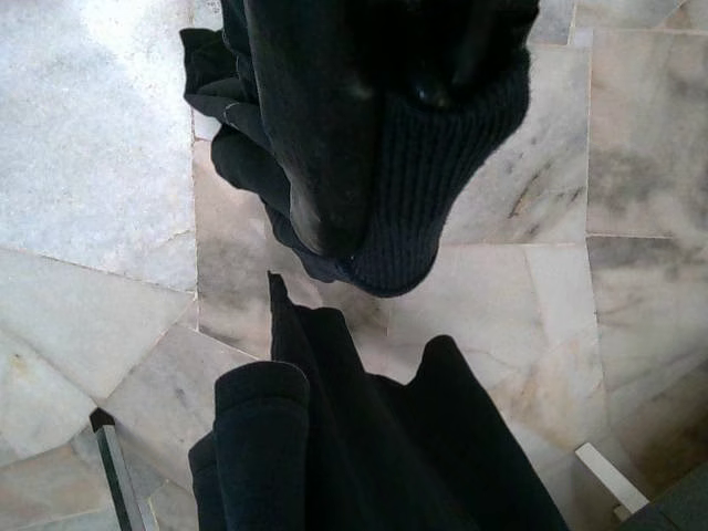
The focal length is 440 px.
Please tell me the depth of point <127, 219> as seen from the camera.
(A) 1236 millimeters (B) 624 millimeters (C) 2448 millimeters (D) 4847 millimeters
(B) 624 millimeters
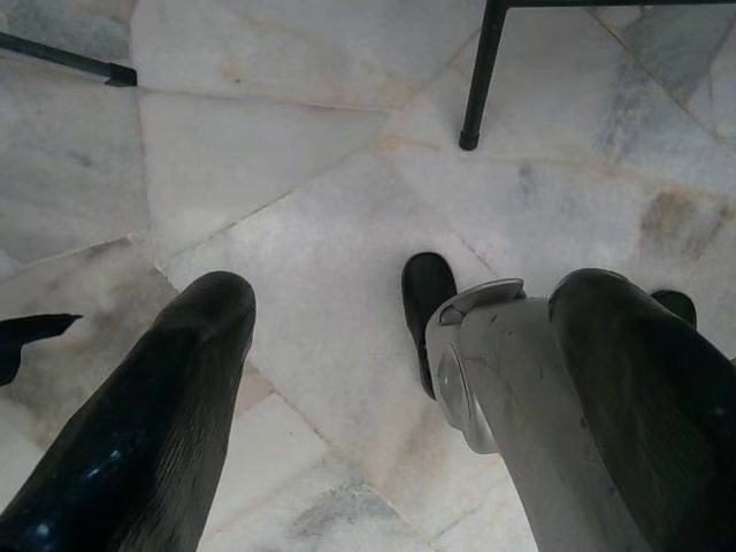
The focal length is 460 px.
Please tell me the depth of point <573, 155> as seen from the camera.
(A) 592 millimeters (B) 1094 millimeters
(A) 592 millimeters
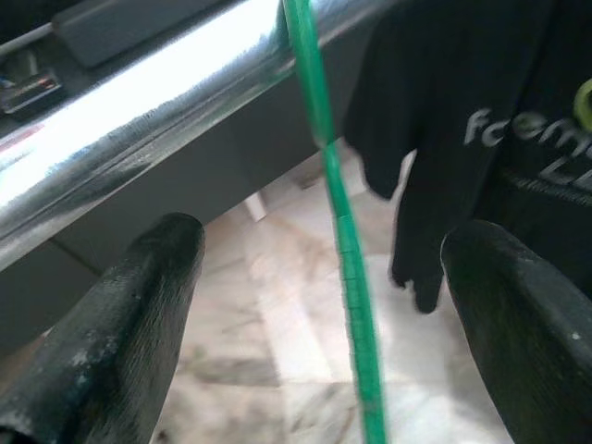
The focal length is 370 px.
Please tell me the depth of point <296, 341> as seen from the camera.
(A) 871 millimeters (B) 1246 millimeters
(A) 871 millimeters
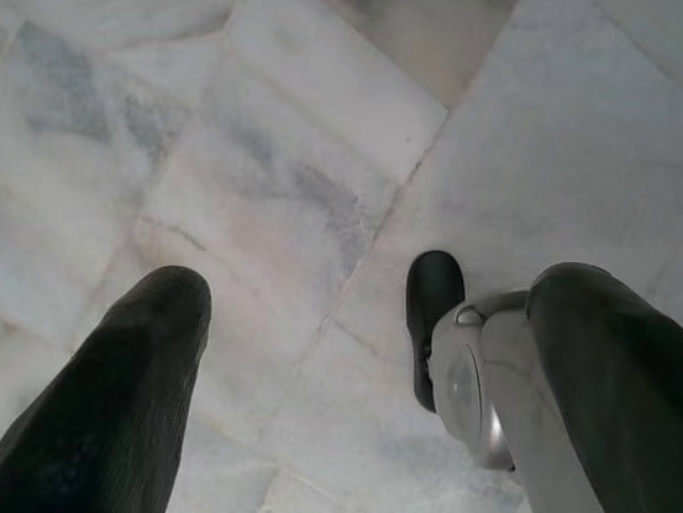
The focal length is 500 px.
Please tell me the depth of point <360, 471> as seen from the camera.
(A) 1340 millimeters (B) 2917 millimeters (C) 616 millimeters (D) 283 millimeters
(C) 616 millimeters
